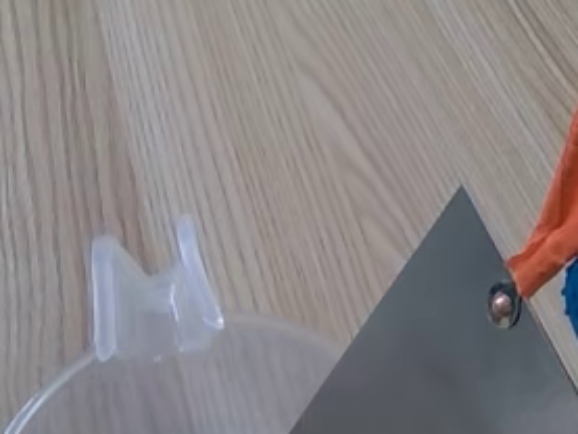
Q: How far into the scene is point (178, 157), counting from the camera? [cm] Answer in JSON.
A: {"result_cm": 32.5}
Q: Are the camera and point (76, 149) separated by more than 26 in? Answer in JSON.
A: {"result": false}
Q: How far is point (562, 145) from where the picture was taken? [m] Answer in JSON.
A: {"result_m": 0.313}
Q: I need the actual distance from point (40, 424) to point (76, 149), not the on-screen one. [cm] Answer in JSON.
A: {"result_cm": 16.3}
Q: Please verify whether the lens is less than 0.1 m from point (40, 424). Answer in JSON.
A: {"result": false}
